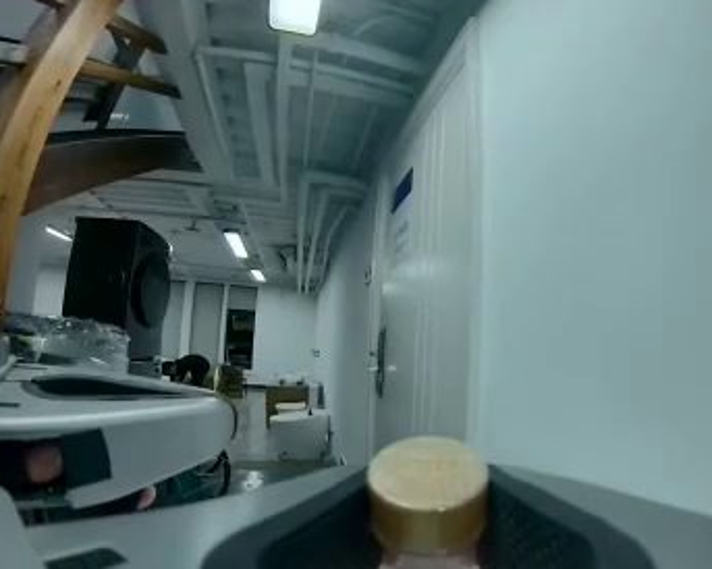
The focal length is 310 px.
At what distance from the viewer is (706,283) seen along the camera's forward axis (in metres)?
0.19

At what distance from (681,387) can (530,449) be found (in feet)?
0.93

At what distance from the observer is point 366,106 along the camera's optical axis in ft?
5.68

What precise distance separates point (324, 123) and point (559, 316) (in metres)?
1.85

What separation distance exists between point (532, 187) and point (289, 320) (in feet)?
13.24

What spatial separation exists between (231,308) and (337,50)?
3687 mm

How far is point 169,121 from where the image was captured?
219.9 cm

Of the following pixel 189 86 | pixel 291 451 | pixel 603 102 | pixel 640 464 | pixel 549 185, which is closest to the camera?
pixel 640 464

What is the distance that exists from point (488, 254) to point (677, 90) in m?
0.45

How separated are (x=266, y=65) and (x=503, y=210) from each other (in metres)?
1.34

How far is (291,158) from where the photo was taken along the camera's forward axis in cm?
232.6

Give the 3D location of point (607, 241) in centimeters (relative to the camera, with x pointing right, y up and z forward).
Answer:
(32.9, 6.5, 33.3)

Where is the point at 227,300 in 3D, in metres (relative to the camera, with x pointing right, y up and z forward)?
(-1.739, -0.192, 4.256)

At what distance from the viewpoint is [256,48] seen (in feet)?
4.27

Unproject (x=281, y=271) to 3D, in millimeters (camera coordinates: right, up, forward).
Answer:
(-925, 169, 3962)

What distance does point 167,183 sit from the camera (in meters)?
2.64

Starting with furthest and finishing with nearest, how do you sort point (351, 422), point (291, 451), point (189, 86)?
1. point (291, 451)
2. point (351, 422)
3. point (189, 86)

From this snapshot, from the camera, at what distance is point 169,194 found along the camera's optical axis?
10.001 ft

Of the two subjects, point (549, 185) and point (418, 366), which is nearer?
point (549, 185)

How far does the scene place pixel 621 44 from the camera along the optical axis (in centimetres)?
30.0

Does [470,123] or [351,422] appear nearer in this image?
[470,123]

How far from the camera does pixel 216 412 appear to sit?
0.394ft

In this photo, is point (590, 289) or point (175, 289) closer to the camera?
point (590, 289)
